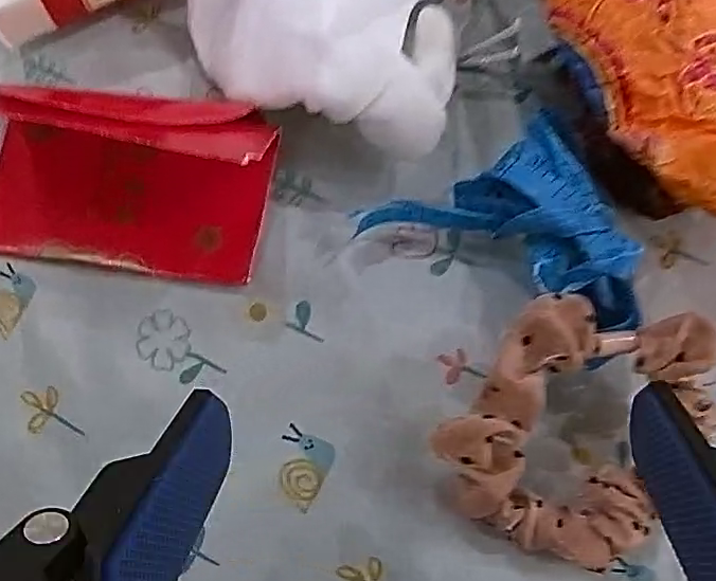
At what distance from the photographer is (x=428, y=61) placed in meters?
0.18

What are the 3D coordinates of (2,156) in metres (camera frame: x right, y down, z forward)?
(-0.112, -0.038, 0.180)

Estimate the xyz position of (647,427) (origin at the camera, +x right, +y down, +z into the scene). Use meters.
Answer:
(0.050, 0.025, 0.106)

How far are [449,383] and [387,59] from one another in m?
0.09

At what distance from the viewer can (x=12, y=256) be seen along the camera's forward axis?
0.18 m

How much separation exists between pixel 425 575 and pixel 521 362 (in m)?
0.06

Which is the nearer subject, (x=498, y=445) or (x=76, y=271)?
(x=498, y=445)

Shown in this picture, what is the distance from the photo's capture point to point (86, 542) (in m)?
0.08

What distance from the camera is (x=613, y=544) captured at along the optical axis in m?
0.15

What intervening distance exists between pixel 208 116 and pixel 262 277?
4.6 cm

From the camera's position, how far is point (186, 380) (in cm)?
17.0

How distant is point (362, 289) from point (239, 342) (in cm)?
3.7

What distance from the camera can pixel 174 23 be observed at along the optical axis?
0.674 feet

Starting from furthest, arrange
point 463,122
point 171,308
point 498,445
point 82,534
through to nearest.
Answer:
point 463,122, point 171,308, point 498,445, point 82,534

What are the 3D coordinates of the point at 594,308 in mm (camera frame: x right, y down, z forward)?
(60, 5, 160)

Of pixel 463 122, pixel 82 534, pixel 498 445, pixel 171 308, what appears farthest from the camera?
pixel 463 122

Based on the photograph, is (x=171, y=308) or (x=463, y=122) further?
(x=463, y=122)

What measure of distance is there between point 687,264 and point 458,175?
0.08 m

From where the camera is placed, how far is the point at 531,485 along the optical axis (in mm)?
166

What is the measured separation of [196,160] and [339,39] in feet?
0.17

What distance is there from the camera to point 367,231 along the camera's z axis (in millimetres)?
186

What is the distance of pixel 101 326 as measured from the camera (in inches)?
6.79

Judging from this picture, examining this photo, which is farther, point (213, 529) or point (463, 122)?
point (463, 122)
